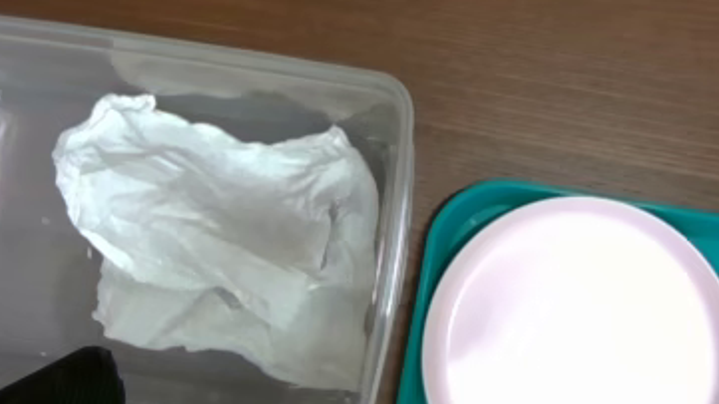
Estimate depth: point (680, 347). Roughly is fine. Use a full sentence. Point (680, 347) has a depth from the camera of 15in.
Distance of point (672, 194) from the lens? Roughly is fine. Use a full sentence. Point (672, 194) lies at roughly 16in from the camera.
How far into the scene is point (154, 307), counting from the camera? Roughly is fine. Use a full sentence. Relative to the camera, point (154, 307) sits at a depth of 16in.
